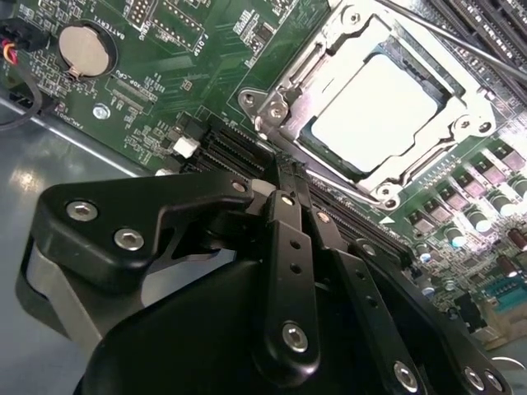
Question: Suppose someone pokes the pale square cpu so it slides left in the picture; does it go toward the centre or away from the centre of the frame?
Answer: toward the centre

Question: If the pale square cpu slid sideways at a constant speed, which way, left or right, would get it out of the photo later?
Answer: left

